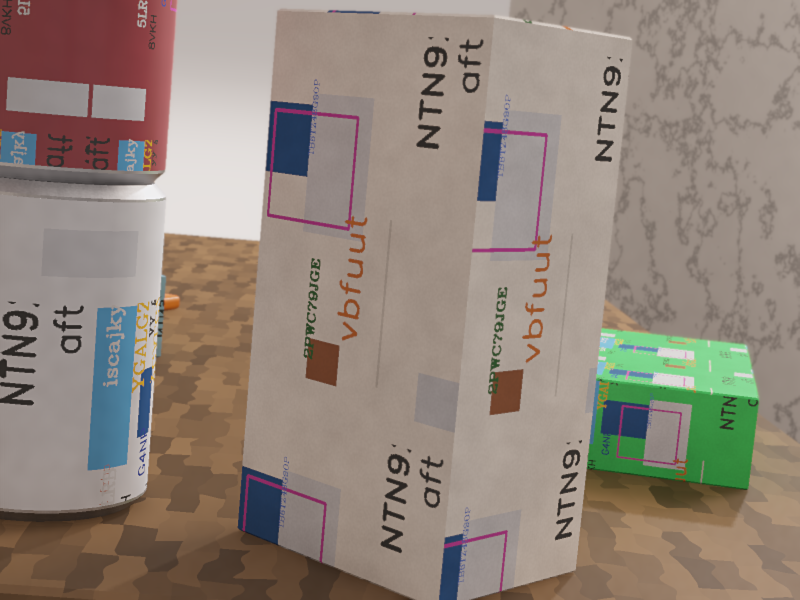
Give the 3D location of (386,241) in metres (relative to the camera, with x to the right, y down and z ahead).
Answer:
(-0.004, -0.017, 0.434)

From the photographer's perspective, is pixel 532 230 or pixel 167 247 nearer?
pixel 532 230

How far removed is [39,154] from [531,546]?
0.20 metres

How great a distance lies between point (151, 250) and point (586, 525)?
0.603ft

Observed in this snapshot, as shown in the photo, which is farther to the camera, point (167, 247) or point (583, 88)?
point (167, 247)

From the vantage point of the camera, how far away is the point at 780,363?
4408 mm

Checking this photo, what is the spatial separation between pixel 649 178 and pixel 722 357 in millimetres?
4410

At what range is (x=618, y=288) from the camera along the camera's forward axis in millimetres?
5183

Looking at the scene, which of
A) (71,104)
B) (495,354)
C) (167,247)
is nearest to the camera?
(495,354)

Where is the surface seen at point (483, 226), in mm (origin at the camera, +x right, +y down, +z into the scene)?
(23, -21, 413)

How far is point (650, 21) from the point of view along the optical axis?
198.68 inches

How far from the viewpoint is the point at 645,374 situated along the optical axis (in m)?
0.63

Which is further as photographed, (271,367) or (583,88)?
(271,367)

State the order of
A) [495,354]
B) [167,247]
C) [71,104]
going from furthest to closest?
[167,247] > [71,104] > [495,354]

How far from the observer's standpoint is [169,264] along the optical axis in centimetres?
119.2

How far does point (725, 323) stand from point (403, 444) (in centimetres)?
433.7

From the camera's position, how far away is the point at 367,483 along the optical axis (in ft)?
1.45

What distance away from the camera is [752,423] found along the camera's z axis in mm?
599

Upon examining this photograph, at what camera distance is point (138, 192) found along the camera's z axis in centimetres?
47.7

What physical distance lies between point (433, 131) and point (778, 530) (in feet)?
0.74

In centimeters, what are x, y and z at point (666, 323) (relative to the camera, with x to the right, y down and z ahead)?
(89.3, 7.9, 492.4)

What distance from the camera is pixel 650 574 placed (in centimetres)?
47.8

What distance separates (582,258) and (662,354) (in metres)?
0.26
